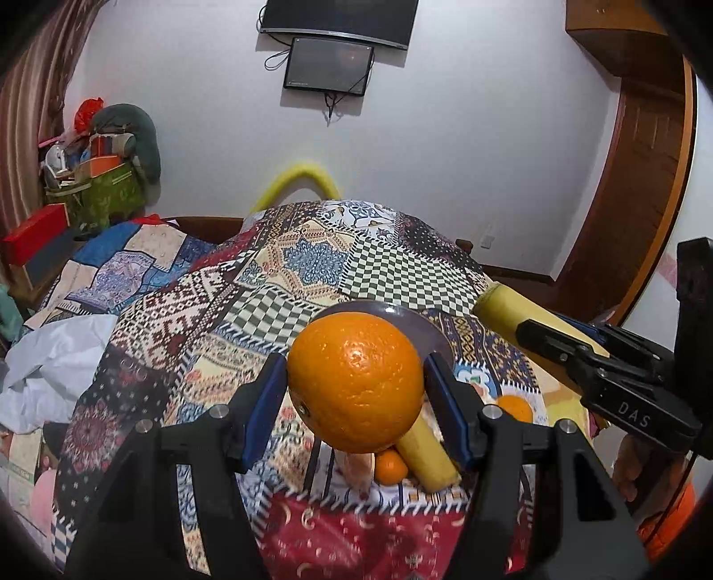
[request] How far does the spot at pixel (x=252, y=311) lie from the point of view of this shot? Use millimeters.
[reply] Maybe 347 mm.
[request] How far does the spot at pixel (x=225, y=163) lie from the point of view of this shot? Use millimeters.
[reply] Maybe 1248 mm.
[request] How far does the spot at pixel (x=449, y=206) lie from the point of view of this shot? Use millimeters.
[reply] Maybe 1571 mm.
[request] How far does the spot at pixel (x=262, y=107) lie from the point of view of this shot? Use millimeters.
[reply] Maybe 1109 mm.
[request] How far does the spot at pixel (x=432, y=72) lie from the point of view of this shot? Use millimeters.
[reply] Maybe 1073 mm.
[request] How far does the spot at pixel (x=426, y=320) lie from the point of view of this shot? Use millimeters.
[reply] Maybe 405 mm.
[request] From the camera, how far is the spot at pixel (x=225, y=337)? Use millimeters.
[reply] 297 mm.
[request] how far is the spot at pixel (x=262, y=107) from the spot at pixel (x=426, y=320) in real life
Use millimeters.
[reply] About 1328 mm.
